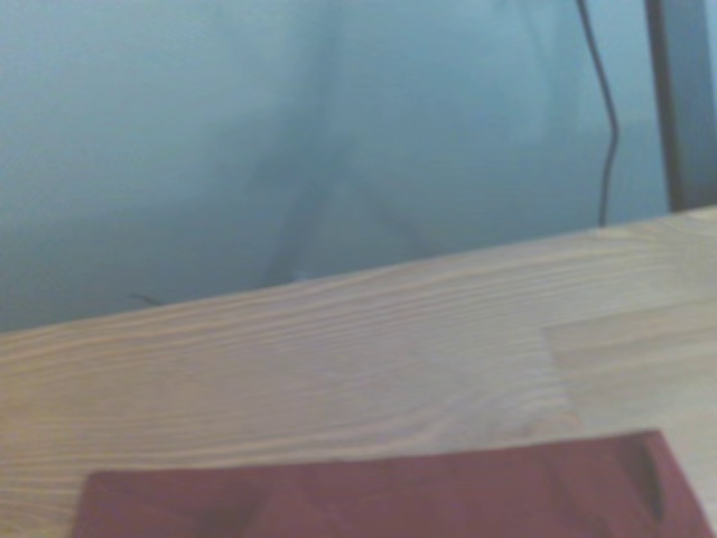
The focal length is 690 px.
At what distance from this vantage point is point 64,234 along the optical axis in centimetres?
78.9

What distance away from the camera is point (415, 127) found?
729 mm

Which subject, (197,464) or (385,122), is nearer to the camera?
(197,464)

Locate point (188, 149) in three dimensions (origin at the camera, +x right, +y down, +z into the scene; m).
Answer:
(-0.170, -0.125, 0.702)

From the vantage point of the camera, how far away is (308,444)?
11.17 inches

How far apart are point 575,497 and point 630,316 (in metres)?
0.08

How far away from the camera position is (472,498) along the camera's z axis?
268 millimetres

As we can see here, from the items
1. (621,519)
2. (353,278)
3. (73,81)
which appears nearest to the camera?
(621,519)

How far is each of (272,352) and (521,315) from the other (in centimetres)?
11.1

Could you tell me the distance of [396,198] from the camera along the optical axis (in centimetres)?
83.3

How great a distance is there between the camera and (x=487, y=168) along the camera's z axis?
0.81 m

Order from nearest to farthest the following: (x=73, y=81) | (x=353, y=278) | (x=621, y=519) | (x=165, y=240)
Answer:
(x=621, y=519)
(x=353, y=278)
(x=73, y=81)
(x=165, y=240)

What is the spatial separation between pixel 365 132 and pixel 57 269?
0.42 meters

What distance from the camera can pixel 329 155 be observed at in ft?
2.44

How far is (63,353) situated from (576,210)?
2.487 ft

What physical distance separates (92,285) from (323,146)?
0.38 metres

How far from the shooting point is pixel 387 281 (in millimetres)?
316

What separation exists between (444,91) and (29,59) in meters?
0.38

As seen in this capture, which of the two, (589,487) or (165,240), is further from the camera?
(165,240)

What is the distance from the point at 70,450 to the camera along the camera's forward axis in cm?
28.8

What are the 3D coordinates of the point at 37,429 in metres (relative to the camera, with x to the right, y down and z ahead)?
(-0.134, 0.066, 0.293)

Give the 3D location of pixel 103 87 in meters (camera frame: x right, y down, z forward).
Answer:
(-0.225, -0.165, 0.619)
